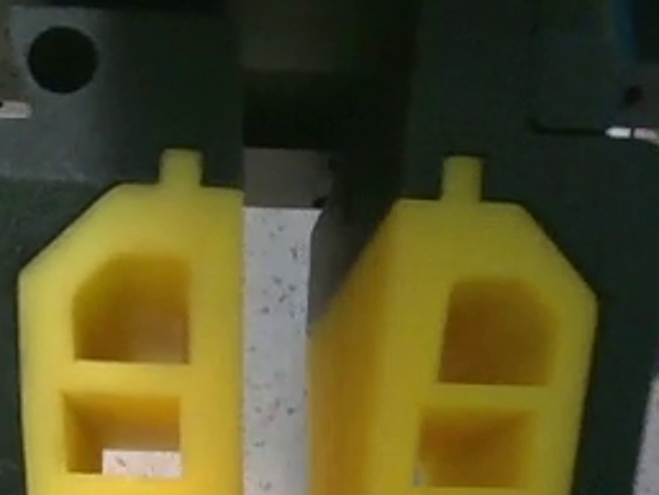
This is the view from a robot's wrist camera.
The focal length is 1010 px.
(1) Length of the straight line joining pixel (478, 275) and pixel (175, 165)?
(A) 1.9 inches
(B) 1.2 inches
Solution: (B)
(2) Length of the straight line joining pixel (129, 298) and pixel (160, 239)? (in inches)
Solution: 0.3 inches
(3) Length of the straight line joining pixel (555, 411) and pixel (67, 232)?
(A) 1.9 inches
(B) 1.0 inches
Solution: (A)
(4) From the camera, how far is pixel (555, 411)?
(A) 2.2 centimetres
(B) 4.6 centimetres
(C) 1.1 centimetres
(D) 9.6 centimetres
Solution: (D)
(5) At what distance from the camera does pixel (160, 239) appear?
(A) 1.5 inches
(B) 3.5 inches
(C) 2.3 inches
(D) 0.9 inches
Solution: (B)
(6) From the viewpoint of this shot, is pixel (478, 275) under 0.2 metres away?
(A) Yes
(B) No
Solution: (A)
